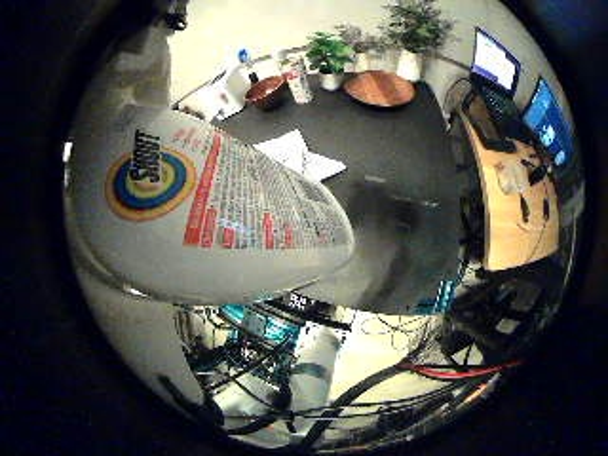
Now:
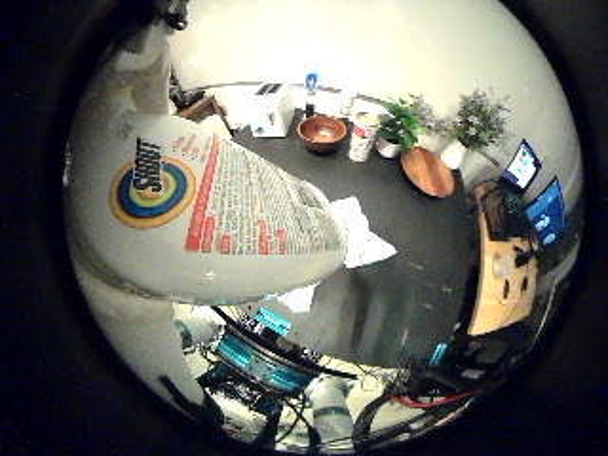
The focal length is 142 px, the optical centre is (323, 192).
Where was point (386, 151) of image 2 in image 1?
[328, 83]
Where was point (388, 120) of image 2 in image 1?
[317, 56]
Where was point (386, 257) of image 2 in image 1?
[333, 173]
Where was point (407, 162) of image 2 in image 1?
[352, 86]
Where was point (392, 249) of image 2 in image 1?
[340, 165]
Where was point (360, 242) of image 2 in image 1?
[296, 161]
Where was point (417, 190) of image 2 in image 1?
[369, 108]
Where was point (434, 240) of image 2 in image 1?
[396, 149]
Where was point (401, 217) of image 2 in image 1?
[351, 135]
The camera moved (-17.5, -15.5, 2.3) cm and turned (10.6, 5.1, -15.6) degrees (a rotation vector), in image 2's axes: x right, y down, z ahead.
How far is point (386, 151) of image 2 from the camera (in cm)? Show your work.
In image 1: (328, 83)
Lens distortion: too large to triangulate
Depth by eye ≈ 52.4 cm
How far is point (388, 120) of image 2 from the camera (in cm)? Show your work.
In image 1: (317, 56)
Lens distortion: too large to triangulate
Depth by eye ≈ 46.2 cm
